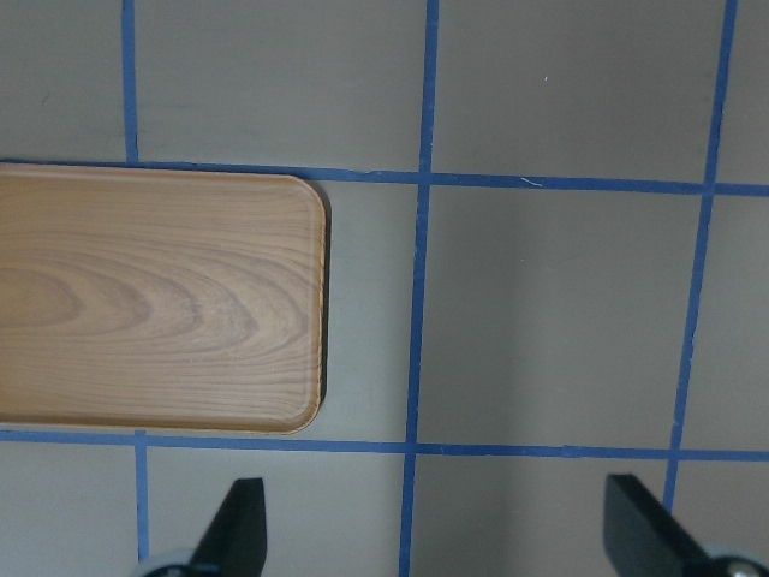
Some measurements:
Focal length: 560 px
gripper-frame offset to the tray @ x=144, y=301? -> left: 0.223 meters, then up: 0.012 meters, then forward: 0.320 meters
